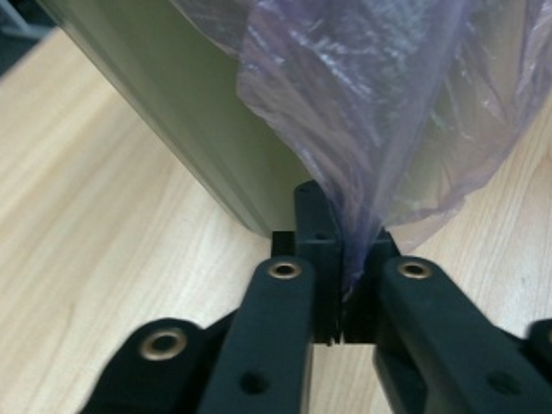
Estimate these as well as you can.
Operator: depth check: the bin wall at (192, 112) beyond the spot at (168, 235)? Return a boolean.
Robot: false
